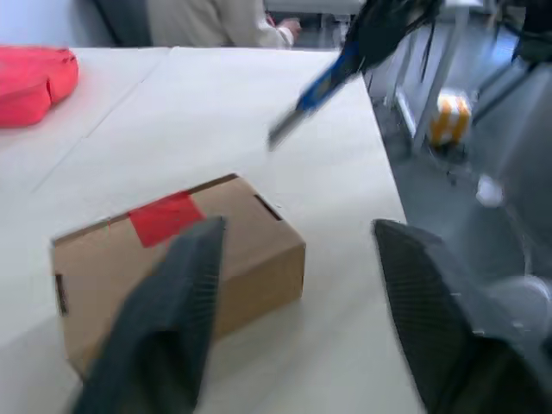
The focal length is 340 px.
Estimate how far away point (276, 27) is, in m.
0.940
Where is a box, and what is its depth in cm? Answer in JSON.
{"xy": [102, 260], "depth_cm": 21.4}
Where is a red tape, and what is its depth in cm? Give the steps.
Pixel: (161, 219)
Edges: (136, 231), (193, 202)
Apparent size = √((193 − 136)² + (231 − 202)²) = 64 px
Physical size ≈ 4.5 cm
Distance = focal length × physical size / apparent size = 340 × 4.5 / 64 = 23.9 cm
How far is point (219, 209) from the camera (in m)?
0.251
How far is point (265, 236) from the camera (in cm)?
23.1
